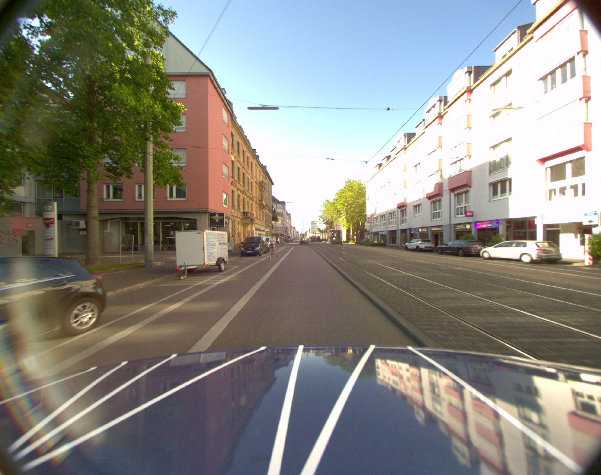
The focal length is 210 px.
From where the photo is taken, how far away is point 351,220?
60368mm

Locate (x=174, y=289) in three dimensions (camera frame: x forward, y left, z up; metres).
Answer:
(7.73, 4.64, -1.80)

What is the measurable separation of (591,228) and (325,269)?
14.9 m

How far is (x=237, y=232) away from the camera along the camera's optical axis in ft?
88.9

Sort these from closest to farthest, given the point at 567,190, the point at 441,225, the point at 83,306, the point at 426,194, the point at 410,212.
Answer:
the point at 83,306, the point at 567,190, the point at 441,225, the point at 426,194, the point at 410,212

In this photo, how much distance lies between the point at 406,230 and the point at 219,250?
30.8 metres

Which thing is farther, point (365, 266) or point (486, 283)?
point (365, 266)

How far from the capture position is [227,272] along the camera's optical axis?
1102 centimetres

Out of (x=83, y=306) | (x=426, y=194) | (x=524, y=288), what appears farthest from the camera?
(x=426, y=194)

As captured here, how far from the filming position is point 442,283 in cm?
894

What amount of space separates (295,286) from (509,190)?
64.7ft

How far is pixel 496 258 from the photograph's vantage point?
15.0 metres

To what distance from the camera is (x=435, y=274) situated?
448 inches

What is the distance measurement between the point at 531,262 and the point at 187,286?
1891cm

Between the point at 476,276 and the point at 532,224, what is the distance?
28.6ft

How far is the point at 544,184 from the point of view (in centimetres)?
1430

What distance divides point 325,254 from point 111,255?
69.4 ft

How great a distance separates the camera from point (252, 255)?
62.3 feet

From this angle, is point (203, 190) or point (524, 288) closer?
point (524, 288)

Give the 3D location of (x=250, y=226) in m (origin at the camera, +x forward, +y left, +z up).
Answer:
(33.70, 8.14, 2.07)

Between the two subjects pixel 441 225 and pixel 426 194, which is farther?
pixel 426 194

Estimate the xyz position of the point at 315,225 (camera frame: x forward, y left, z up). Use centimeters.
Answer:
(5502, -365, 374)

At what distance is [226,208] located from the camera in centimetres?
2246
